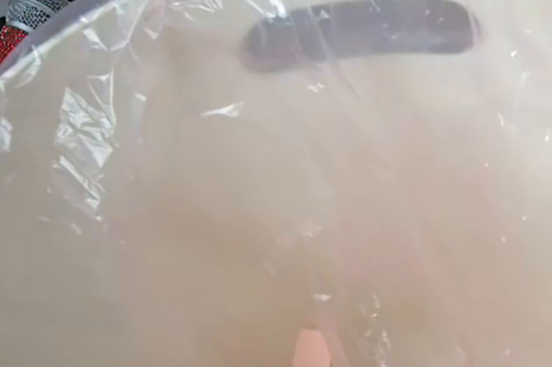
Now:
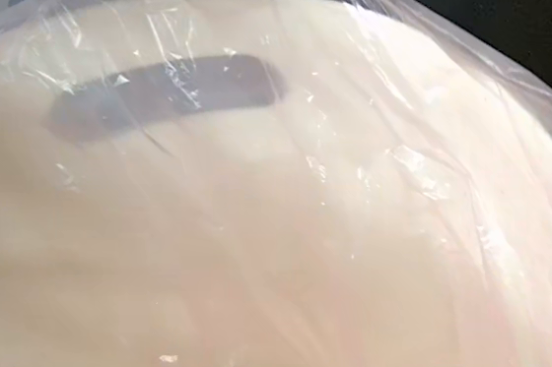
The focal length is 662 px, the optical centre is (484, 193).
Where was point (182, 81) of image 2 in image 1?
[385, 22]
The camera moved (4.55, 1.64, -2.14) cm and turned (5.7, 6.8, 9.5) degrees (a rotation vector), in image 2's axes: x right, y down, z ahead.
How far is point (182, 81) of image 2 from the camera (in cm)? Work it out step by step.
In image 1: (385, 22)
Lens distortion: small, but non-square pixels can throw off triangulation
Estimated depth ≈ 26.2 cm
